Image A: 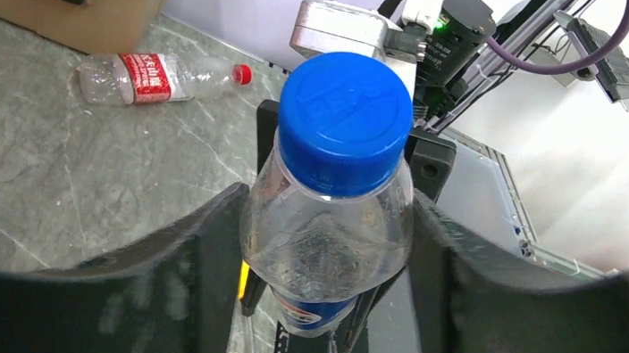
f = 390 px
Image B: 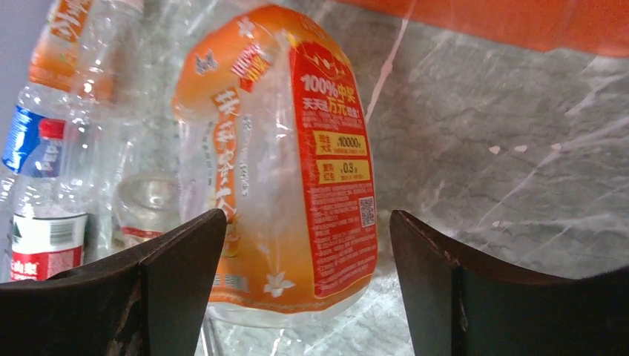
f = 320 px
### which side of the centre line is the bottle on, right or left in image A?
Left

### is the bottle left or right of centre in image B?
Left

